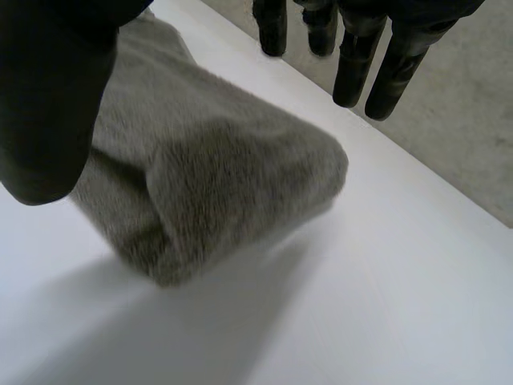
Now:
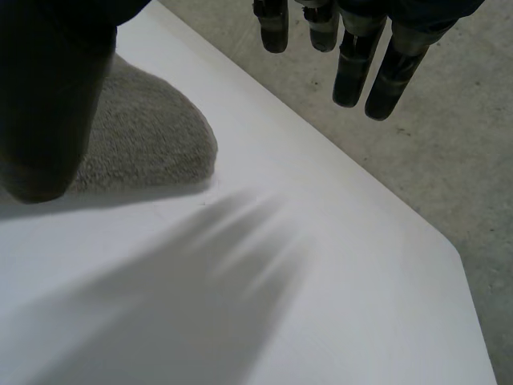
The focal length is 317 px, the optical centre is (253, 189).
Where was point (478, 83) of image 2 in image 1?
out of view
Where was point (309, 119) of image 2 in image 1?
[384, 130]
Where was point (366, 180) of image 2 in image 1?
[459, 201]
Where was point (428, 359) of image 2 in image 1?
out of view
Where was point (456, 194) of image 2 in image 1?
out of view
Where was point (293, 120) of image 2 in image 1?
[370, 134]
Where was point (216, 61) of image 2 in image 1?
[281, 72]
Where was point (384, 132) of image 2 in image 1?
[478, 144]
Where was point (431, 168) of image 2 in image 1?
out of view
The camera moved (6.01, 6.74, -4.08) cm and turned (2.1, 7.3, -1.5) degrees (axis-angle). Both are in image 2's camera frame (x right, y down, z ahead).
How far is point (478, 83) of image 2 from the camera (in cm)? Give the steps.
In image 1: out of view, so can't triangulate
Depth by eye ≈ 56.2 cm
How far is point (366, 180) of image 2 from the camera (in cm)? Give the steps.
In image 1: (459, 201)
Lens distortion: small
Without the rotation = (459, 201) rotated by (-2.1, -7.3, 1.5) degrees = (406, 216)
Disparity in x = 406 - 366 = 40 px
Pixels from centre = 406 - 253 = 153 px
Depth = (focal length * move right - pixels from centre * move ahead) / disparity = (317 * 6.01 - 153 * (-4.08)) / 40 = (1905.17 - (-624.24)) / 40 = 2529.41 / 40 = 63.2 cm
